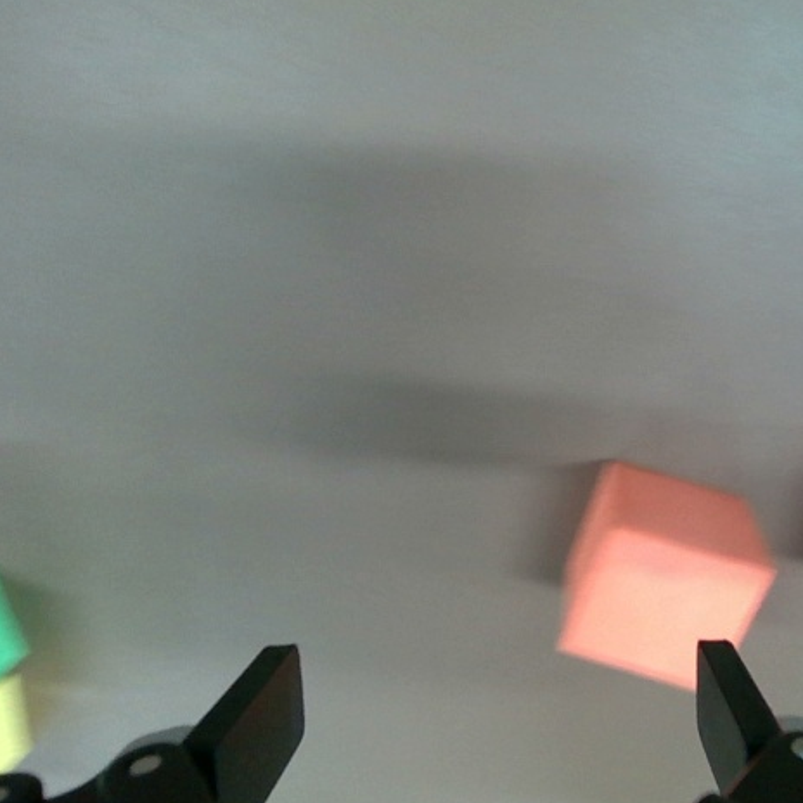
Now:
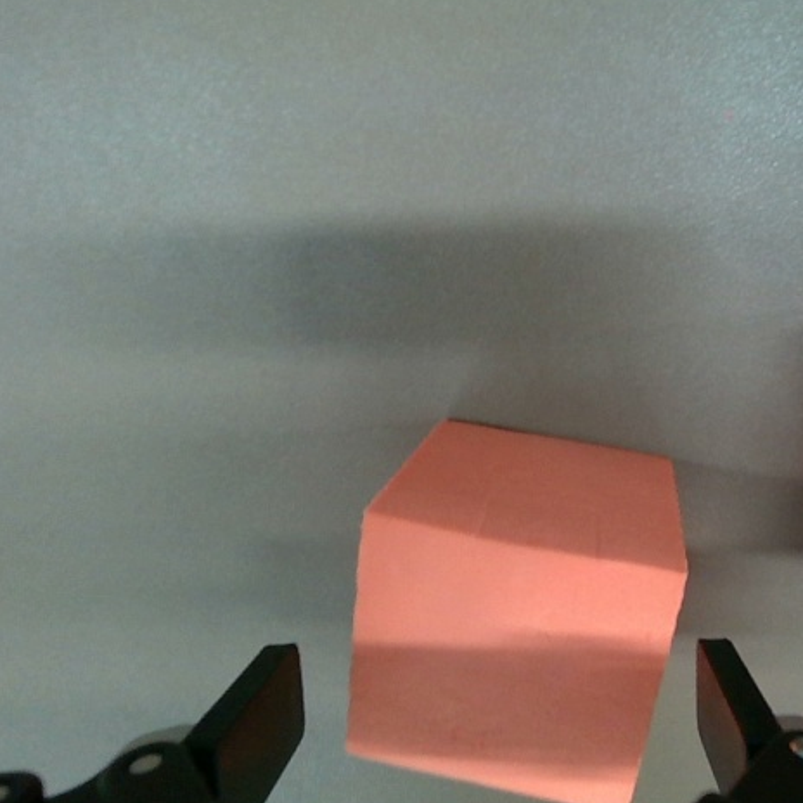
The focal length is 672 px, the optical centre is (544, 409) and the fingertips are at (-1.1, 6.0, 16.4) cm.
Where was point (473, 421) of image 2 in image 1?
[632, 464]
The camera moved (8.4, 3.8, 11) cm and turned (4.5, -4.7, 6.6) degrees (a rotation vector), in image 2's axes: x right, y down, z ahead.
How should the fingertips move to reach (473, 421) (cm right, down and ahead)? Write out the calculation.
In image 1: (632, 464)
Lens distortion: small
Corrected for the turn = (632, 464) rotated by (-4.5, 4.7, -6.6) degrees = (699, 505)
Shift in x = 699 - 473 = 226 px
Pixels from centre = 699 - 544 = 155 px
Depth = (focal length * move right - pixels from centre * move ahead) / shift = (672 * 8.4 - 155 * 11) / 226 = (5644.8 - 1705) / 226 = 3939.8 / 226 = 17.4 cm
Right of the camera = (x - centre x) * depth / focal length = (473 - 544) * 17.4 / 672 = -1.8 cm
Down from the camera = (y - centre y) * depth / focal length = (421 - 409) * 17.4 / 672 = 0.3 cm
From the fingertips = (right, down, depth) - fingertips = (-1.8, 0.3, 17.4) - (-1.1, 6.0, 16.4) = (-0.7, -5.7, 1.0) cm
Between the fingers? no
